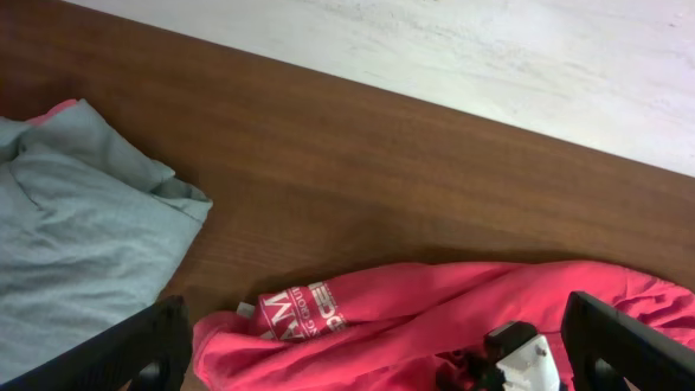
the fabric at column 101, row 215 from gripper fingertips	31.1 centimeters.
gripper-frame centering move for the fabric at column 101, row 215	Left by 22.6 centimeters, down by 9.0 centimeters.
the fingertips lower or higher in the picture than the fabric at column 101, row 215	Lower.
